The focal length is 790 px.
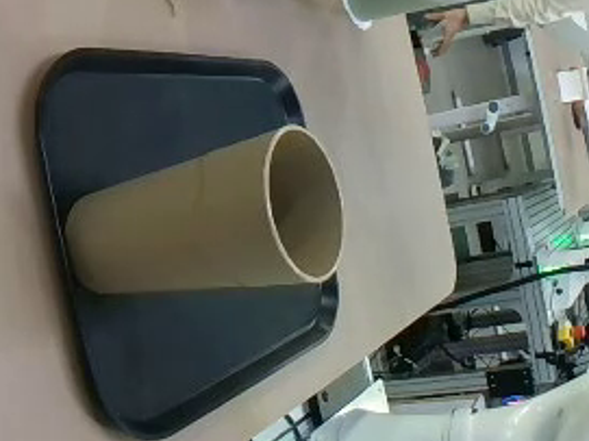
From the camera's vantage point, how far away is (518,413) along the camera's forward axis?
953 mm

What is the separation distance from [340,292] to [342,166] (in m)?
0.134

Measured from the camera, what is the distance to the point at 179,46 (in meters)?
0.590

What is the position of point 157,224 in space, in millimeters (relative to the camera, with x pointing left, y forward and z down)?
(76, 434, 2)

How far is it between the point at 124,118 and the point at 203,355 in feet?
0.589

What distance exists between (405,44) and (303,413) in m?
0.506

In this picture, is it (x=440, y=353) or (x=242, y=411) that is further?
(x=440, y=353)

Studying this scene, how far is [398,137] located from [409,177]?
5.2 cm

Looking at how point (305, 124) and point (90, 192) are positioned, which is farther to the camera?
point (305, 124)

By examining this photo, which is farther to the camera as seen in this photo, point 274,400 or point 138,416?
point 274,400

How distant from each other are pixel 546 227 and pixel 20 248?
2.341 metres

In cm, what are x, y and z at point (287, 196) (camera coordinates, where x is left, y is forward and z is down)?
(0.4, 46.9, -1.4)

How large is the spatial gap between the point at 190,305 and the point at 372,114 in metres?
0.419

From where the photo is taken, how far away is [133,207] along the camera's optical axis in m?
0.444

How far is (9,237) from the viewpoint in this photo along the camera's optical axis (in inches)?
16.97

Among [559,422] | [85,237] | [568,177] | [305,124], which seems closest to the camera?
[85,237]

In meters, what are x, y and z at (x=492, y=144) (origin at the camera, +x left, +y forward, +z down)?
(-0.722, 2.814, -0.280)

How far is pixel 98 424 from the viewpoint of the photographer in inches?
18.51

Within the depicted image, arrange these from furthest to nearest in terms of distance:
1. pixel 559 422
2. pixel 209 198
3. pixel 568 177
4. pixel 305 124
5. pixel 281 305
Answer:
pixel 568 177, pixel 559 422, pixel 305 124, pixel 281 305, pixel 209 198

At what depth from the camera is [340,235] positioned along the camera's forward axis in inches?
17.93

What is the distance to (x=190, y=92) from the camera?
0.590 m

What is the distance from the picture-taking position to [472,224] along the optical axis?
262.3cm

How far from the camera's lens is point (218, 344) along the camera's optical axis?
1.925 feet
